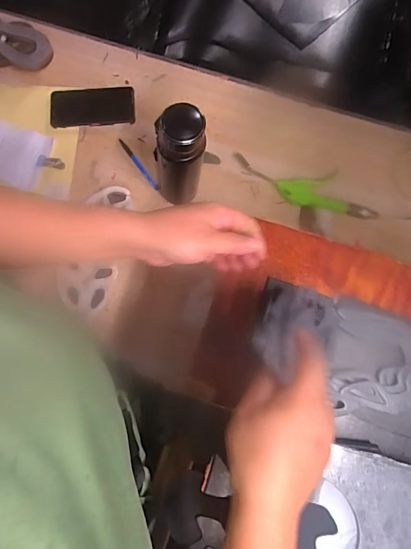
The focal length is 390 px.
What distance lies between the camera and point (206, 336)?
42.9 centimetres

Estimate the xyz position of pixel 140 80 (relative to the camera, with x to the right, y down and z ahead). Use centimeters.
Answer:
(-13.8, -40.4, 76.2)

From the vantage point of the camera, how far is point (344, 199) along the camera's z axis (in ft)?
2.473

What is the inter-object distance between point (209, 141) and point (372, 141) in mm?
325

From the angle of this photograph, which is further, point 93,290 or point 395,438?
point 93,290

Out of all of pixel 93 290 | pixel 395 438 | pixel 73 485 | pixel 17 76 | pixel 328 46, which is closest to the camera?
pixel 73 485

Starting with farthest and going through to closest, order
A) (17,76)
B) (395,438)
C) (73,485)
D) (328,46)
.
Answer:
(328,46)
(17,76)
(395,438)
(73,485)

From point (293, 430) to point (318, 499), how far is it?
137mm

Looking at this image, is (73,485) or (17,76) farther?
(17,76)

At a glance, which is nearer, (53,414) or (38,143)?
(53,414)

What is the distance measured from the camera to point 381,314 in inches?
17.50

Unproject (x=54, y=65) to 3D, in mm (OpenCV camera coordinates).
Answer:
(-312, -431, 734)

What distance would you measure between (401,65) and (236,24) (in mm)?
417

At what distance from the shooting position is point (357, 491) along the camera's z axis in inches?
14.62

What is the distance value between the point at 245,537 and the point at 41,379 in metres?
0.162

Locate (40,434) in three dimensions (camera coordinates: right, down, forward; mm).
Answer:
(-95, 89, 214)

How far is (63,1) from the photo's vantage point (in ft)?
3.337

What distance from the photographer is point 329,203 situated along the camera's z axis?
2.436ft

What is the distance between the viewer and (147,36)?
966 mm

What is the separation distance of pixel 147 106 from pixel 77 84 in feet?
0.495

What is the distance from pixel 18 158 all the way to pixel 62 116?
11.9 cm

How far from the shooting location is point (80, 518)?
8.35 inches

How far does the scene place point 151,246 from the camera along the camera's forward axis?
34.6 centimetres
